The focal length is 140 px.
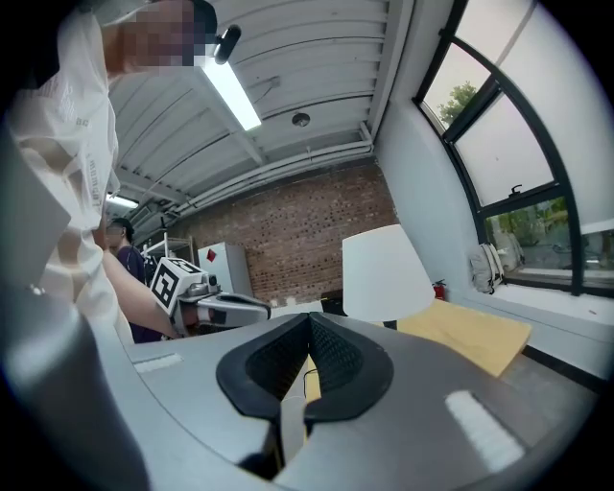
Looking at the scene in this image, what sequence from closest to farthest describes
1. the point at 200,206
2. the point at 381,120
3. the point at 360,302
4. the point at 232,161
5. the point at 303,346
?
the point at 303,346, the point at 360,302, the point at 381,120, the point at 232,161, the point at 200,206

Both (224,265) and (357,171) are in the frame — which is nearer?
(224,265)

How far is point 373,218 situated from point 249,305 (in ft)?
7.652

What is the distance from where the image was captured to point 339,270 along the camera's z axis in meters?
2.227

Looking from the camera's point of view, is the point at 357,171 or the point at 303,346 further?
the point at 357,171

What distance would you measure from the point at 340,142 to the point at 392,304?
8.989ft

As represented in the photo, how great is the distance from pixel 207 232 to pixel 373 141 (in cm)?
359.5

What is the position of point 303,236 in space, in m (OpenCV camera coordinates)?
(-0.100, -0.095, 2.336)

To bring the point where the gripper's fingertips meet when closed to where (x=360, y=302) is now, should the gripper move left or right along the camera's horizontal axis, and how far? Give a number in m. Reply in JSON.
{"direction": "right", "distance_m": 0.106}

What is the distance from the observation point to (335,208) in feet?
7.519

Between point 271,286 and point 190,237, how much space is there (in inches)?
85.38

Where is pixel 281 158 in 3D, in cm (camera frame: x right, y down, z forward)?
(-50.3, -149.0, 235.1)

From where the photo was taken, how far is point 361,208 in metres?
2.231

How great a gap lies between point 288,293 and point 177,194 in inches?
116.71

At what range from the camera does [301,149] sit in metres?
2.291

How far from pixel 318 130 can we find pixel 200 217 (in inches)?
111.59

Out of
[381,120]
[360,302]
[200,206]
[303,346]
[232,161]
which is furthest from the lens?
[200,206]

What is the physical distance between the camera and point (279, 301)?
90.99 inches

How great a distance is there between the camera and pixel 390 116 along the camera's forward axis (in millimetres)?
1400

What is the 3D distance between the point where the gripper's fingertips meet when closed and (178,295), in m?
0.182

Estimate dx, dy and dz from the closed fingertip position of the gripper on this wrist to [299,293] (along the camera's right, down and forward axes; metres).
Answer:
(-0.156, 0.793, 2.178)

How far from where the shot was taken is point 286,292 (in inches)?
90.95

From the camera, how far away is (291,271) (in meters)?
2.323

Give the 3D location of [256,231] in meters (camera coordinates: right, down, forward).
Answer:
(-0.930, -0.186, 2.444)

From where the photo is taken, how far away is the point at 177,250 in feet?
8.888

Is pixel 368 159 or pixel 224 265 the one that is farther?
pixel 368 159

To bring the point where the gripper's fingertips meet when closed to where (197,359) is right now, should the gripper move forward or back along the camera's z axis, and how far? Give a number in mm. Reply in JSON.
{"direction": "back", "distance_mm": 57}
